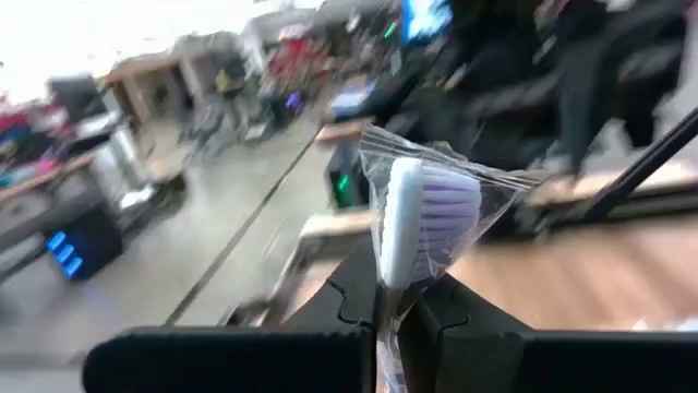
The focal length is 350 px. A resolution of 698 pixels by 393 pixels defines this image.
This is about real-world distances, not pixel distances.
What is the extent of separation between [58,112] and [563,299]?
166.21 inches

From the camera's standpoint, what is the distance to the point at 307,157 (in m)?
4.543

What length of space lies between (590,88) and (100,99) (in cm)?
441.4

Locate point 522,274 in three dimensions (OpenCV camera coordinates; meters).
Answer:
(0.250, 0.109, 0.511)

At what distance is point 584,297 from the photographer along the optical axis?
44.6 cm

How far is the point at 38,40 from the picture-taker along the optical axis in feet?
12.279

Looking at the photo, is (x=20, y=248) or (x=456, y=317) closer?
(x=456, y=317)

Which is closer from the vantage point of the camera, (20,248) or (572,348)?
(572,348)

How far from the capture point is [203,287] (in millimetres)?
2402

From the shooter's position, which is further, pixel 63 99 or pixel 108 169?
pixel 108 169

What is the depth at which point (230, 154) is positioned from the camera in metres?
5.439

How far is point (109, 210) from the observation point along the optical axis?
10.279ft

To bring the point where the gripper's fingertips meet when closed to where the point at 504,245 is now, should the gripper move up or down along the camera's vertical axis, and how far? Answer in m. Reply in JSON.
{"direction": "down", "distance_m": 0.056}

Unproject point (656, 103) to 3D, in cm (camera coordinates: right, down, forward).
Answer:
(17.6, -5.6, 20.2)

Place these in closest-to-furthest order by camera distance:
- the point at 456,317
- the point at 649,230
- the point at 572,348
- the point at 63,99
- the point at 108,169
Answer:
the point at 572,348
the point at 456,317
the point at 649,230
the point at 63,99
the point at 108,169

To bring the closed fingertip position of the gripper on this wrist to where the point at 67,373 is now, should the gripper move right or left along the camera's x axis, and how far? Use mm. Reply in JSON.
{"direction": "left", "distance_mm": 1555}

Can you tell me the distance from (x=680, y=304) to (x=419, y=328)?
0.506 metres

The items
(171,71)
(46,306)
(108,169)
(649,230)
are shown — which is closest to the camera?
(649,230)

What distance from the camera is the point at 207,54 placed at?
5.299m

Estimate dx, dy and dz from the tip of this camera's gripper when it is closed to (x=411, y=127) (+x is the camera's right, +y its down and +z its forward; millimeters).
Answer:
(32, -70, 140)

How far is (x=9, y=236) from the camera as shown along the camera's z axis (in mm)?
2598

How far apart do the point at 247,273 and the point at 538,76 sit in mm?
2442

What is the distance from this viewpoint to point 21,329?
2.419 meters

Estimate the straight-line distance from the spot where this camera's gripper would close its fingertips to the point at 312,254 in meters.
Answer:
0.574

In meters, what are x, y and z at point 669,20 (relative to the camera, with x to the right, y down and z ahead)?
(0.159, -0.089, 0.175)

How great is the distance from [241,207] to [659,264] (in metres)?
3.464

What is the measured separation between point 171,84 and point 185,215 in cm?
259.0
